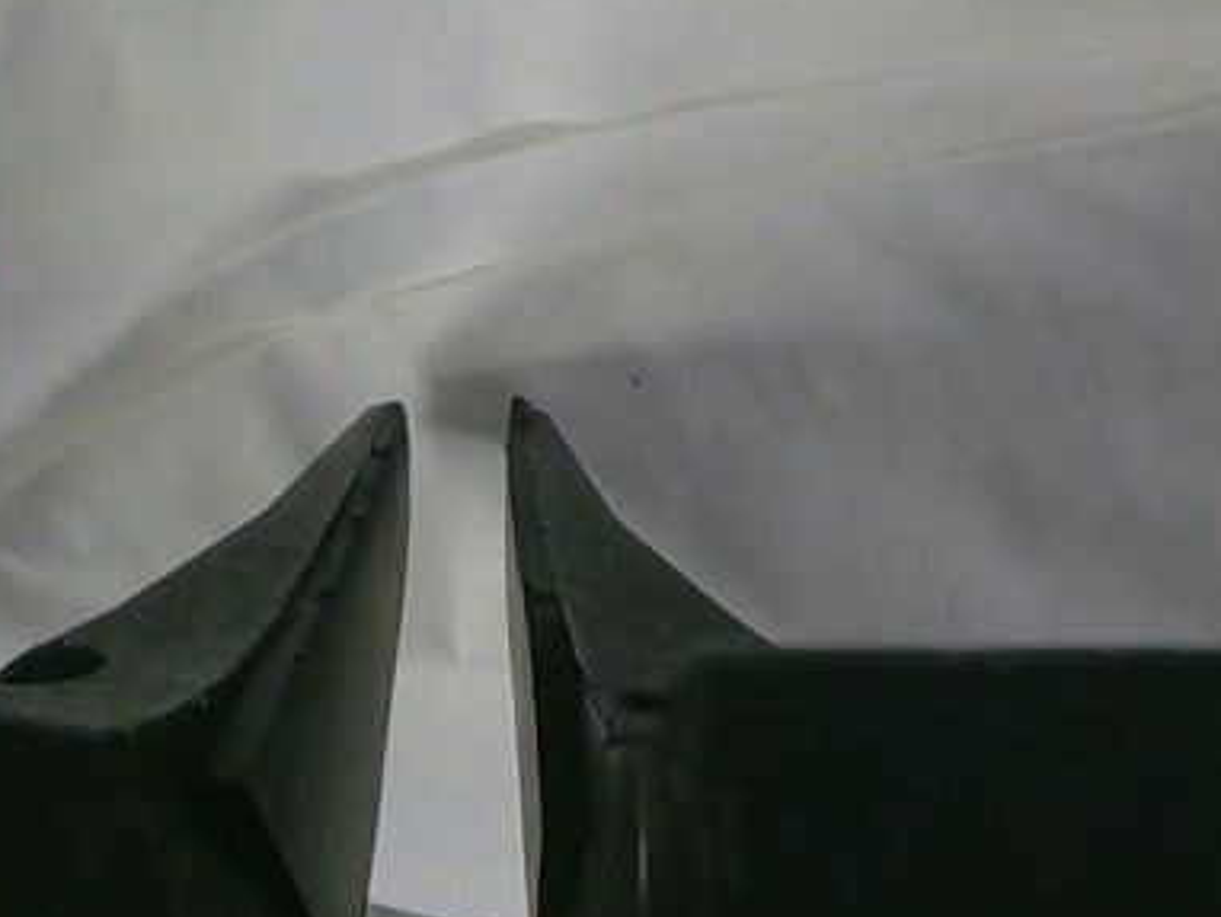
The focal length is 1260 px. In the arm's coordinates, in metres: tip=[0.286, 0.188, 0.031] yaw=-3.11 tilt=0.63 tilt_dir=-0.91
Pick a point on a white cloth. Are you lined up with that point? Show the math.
White cloth: pixel (832, 4)
Spot straight below the gripper: (499, 394)
Gap right in the image ~ 0.036 m
Gap up in the image ~ 0.051 m
Image right, in the arm's axes = (cos(yaw), sin(yaw)) = (cos(-3.11), sin(-3.11)) = (-1.000, -0.032)
Image up, in the arm's axes = (-sin(yaw), cos(yaw)) = (0.032, -1.000)
Move = gap right * image right + gap up * image up = 0.036 * (-1.000, -0.032) + 0.051 * (0.032, -1.000) = (-0.034, -0.052) m
Target = tip + move = (0.286, 0.188) + (-0.034, -0.052) = (0.252, 0.136) m
Distance to move = sqrt((-0.034)**2 + (-0.052)**2) = 0.062 m
Lined up (within 0.02 m)? 0.062 >= 0.02, so no
